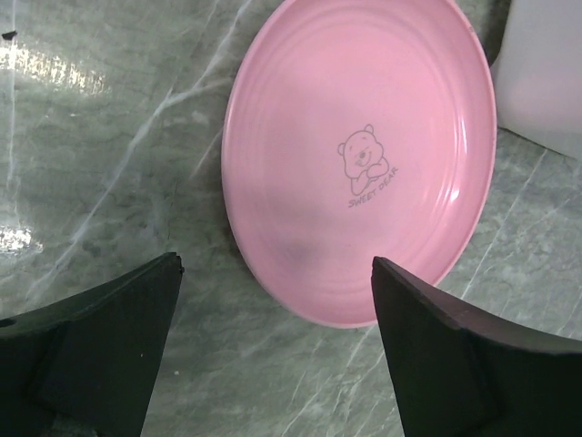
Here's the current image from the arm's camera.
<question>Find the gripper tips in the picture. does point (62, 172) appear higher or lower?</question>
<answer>Higher</answer>
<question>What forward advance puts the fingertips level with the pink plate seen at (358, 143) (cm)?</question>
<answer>Roughly 10.0 cm</answer>
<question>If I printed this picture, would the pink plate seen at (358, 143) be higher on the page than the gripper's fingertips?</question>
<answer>Yes</answer>
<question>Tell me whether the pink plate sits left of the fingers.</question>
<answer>No</answer>
